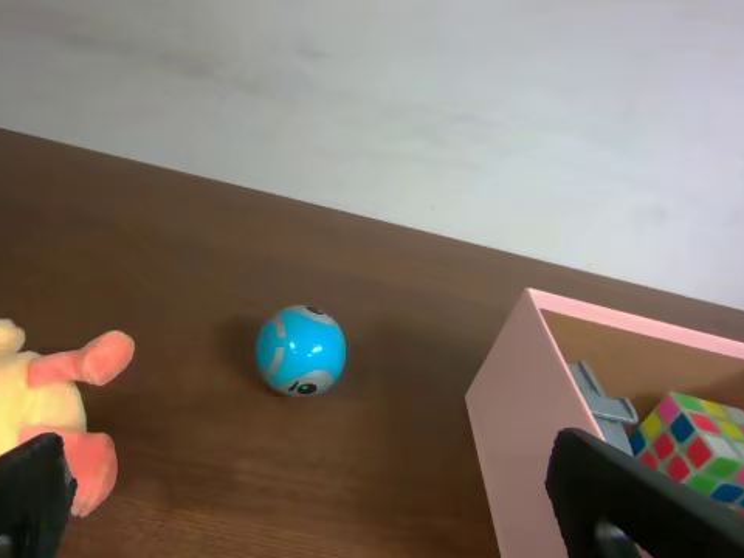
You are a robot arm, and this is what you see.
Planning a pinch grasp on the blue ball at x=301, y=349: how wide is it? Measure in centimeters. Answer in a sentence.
The width of the blue ball at x=301, y=349 is 5.8 cm.
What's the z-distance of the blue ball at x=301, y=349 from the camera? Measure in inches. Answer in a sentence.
The estimated depth of the blue ball at x=301, y=349 from the camera is 12.2 in.
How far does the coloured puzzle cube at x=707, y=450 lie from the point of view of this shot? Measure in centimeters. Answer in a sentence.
From the lens, the coloured puzzle cube at x=707, y=450 is about 31.0 cm away.
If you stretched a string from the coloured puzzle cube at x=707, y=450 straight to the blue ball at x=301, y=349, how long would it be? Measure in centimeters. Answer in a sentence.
The actual distance between the coloured puzzle cube at x=707, y=450 and the blue ball at x=301, y=349 is close to 26.1 cm.
